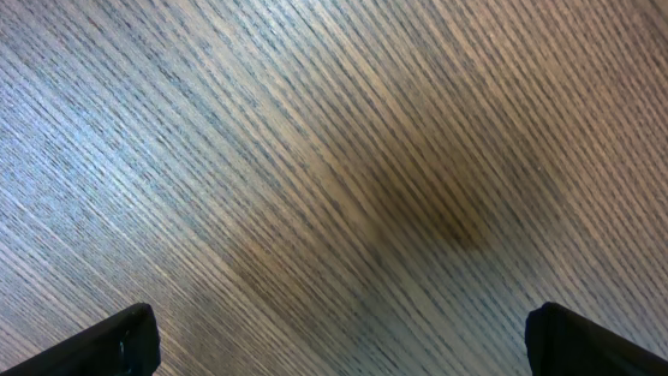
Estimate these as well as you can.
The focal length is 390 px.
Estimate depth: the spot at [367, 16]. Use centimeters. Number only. 10.4
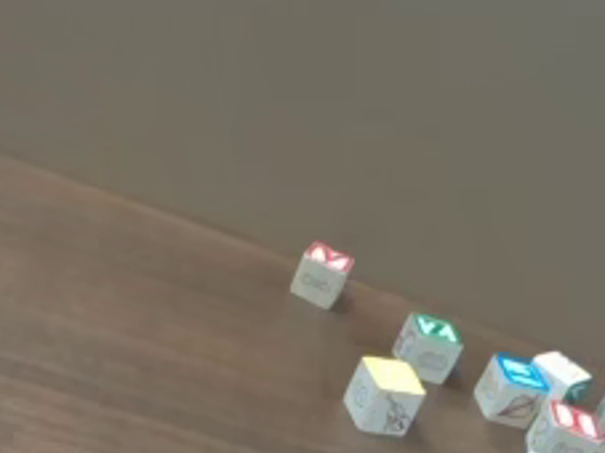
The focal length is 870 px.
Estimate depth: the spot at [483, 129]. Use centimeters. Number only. 60.0
